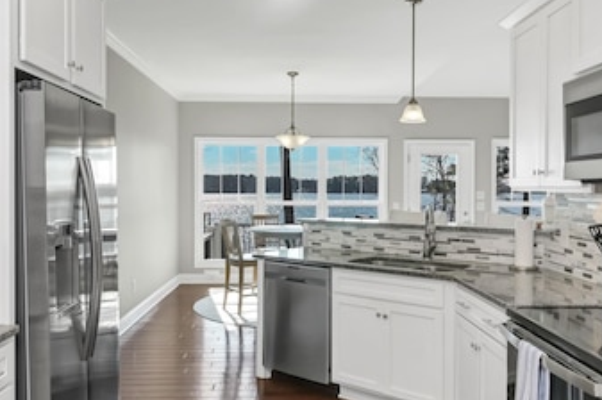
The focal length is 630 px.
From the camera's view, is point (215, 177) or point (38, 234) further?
point (215, 177)

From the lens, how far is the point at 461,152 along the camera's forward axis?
910 cm

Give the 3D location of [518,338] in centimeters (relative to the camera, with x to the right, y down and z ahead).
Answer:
(80, 51, 229)

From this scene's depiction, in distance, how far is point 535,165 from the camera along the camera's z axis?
3.26 metres

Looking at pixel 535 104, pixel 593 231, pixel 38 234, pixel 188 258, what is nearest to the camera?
pixel 38 234

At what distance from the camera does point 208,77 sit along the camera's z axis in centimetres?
763

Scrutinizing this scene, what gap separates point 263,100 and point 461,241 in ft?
18.1

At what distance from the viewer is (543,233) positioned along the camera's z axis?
143 inches

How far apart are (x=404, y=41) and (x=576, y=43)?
11.0ft

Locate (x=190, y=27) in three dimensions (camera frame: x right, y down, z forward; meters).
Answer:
(-0.91, -1.42, 5.24)

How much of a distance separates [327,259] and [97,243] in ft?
6.41

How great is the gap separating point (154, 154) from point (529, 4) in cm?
500

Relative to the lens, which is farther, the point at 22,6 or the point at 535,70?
the point at 535,70

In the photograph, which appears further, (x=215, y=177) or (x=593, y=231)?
(x=215, y=177)

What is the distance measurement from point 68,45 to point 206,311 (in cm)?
452

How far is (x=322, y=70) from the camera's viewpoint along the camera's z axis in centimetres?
712

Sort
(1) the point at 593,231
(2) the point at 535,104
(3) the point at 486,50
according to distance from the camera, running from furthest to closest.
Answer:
(3) the point at 486,50 → (2) the point at 535,104 → (1) the point at 593,231

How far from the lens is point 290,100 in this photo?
29.9 ft

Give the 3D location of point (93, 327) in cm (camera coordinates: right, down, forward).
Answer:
(-85, 52, 259)

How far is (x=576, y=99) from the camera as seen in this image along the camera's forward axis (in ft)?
8.16

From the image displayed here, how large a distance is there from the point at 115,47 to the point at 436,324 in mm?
3858

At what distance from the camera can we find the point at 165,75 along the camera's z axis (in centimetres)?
745

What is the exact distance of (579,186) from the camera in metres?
2.96
